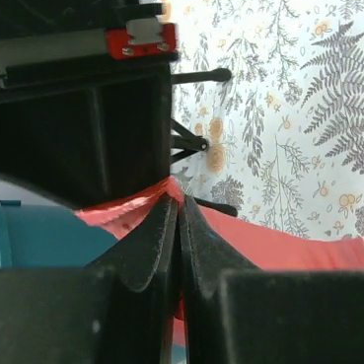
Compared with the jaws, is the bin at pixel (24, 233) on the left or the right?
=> Left
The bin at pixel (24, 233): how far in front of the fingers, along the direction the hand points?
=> 4 inches
